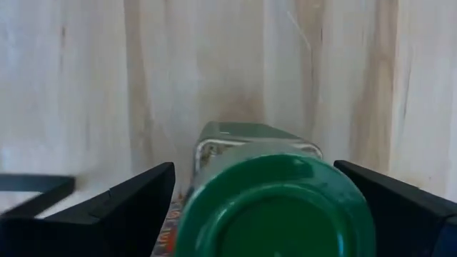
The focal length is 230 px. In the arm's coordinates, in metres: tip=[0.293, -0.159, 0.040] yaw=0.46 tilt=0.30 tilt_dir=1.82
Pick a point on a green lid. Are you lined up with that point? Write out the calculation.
Green lid: pixel (275, 210)
Going straight down, the gripper lands at: (251, 170)
Gap right in the picture ≈ -0.003 m
Gap up in the picture ≈ 0.004 m
Picture right, in the arm's axes = (cos(yaw), sin(yaw)) = (cos(0.46), sin(0.46)) = (0.896, 0.444)
Picture up, in the arm's axes = (-sin(yaw), cos(yaw)) = (-0.444, 0.896)
Move = gap right · picture right + gap up · picture up = -0.003 · (0.896, 0.444) + 0.004 · (-0.444, 0.896) = (-0.004, 0.002) m
Target = tip + move = (0.293, -0.159) + (-0.004, 0.002) = (0.289, -0.157) m
Distance to move = √((-0.004)² + 0.002²) = 0.004 m
Lined up (within 0.02 m)? 0.004 < 0.02, so yes
